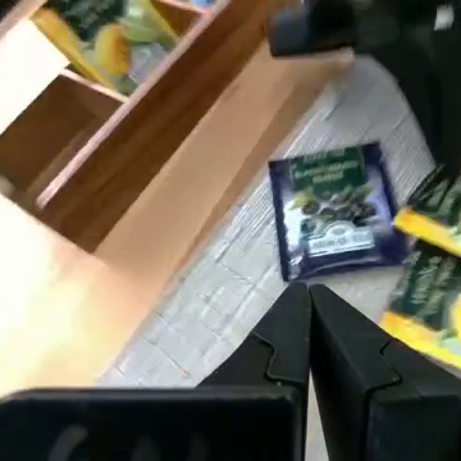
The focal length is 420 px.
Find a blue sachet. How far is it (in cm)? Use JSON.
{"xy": [331, 210], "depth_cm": 23.4}
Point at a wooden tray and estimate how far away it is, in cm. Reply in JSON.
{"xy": [119, 141], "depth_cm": 24.5}
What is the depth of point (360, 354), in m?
0.069
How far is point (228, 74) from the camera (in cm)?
29.4
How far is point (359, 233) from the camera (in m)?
0.225
